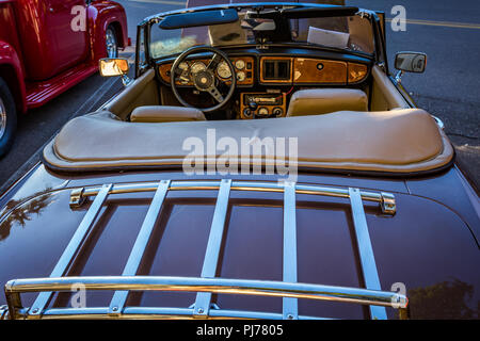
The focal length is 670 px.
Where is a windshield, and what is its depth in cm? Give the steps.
Position in the image: (259, 27)
Endpoints: (150, 37), (370, 31)
Span in pixels = sqrt((370 - 150)^2 + (37 - 31)^2) = 220 px
Actual span ≈ 102.4 cm
Distance = focal length * actual span / span in pixels = 670 * 102.4 / 220 = 311.9 cm
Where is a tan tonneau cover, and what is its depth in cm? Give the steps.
Position in the image: (313, 141)
Endpoints: (44, 150), (447, 141)
Span in pixels = sqrt((447 - 44)^2 + (150 - 141)^2) = 403 px
Actual span ≈ 114.6 cm
Distance = focal length * actual span / span in pixels = 670 * 114.6 / 403 = 190.5 cm
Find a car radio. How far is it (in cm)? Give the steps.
Position in the image: (262, 104)
Endpoints: (240, 107), (285, 103)
Span in pixels = sqrt((285 - 240)^2 + (107 - 103)^2) = 45 px
Actual span ≈ 20.6 cm
Distance = focal length * actual span / span in pixels = 670 * 20.6 / 45 = 306.7 cm
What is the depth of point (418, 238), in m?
1.640
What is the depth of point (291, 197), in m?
1.725
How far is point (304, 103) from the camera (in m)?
2.197
